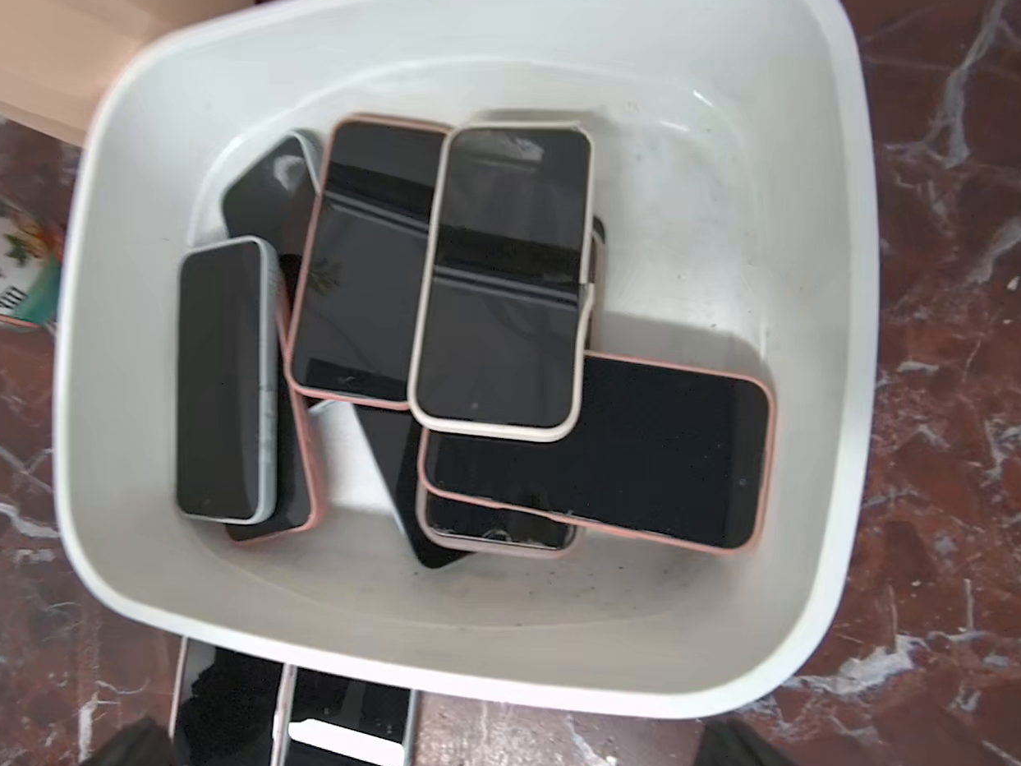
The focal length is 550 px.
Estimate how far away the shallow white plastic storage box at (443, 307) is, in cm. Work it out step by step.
True size ≈ 36.1 cm
Edge pixels: (65, 280), (875, 338)
Apparent size = √((875 - 65)² + (338 - 280)²) = 812 px
Distance from the camera = focal length · true size / apparent size = 550 · 36.1 / 812 = 24.5 cm
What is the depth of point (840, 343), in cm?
19.3
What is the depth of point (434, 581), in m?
0.301
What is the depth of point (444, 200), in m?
0.272
